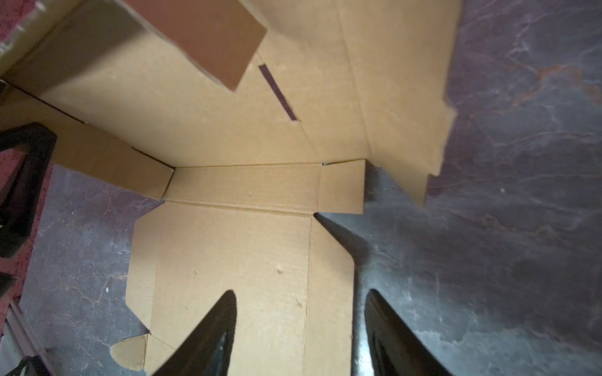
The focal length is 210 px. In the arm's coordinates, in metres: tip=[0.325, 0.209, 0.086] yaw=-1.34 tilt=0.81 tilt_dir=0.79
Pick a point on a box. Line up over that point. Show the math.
Box: at (239, 112)
Spot straight below the gripper: (341, 273)
Gap right in the image ≈ -0.037 m
Gap up in the image ≈ 0.095 m
Image right, in the arm's axes = (cos(yaw), sin(yaw)) = (cos(-1.34), sin(-1.34)) = (0.229, -0.973)
Image up, in the arm's axes = (-sin(yaw), cos(yaw)) = (0.973, 0.229)
Move = gap right × image right + gap up × image up = -0.037 × (0.229, -0.973) + 0.095 × (0.973, 0.229) = (0.084, 0.058) m
New position = tip + move = (0.325, 0.209) + (0.084, 0.058) = (0.409, 0.267) m
Length of the move = √(0.084² + 0.058²) = 0.102 m
Lined up before moving (within 0.02 m)? 0.102 ≥ 0.02, so no
